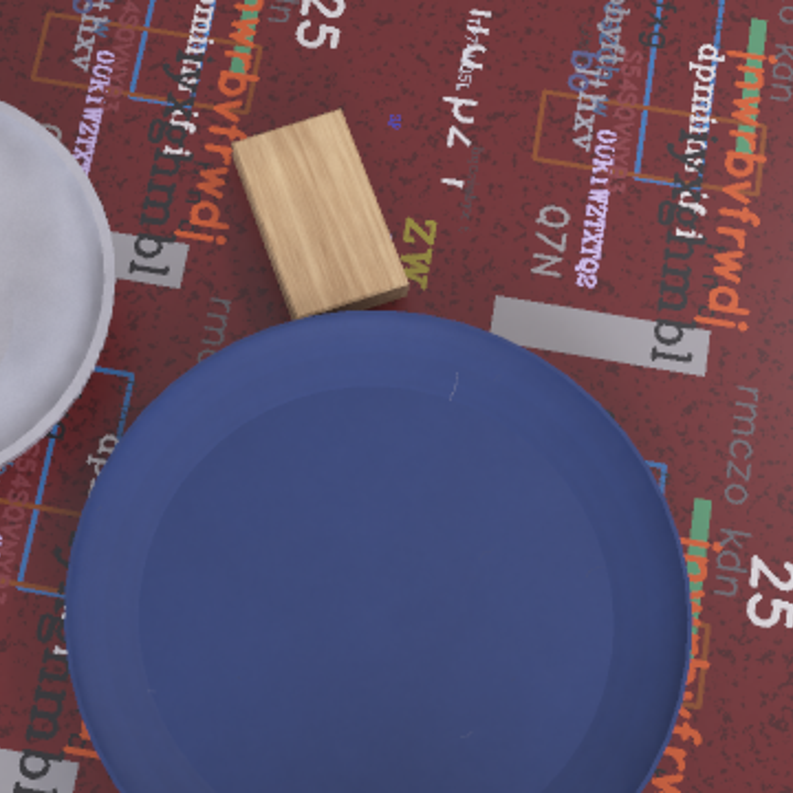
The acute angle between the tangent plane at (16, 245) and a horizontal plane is 32 deg.
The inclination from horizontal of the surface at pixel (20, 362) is 31 deg.
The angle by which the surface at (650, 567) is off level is 27 deg.
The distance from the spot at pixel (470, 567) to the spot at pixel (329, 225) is 0.11 m.
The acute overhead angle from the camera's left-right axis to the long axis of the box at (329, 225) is 70 deg.
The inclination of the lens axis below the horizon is 72 deg.
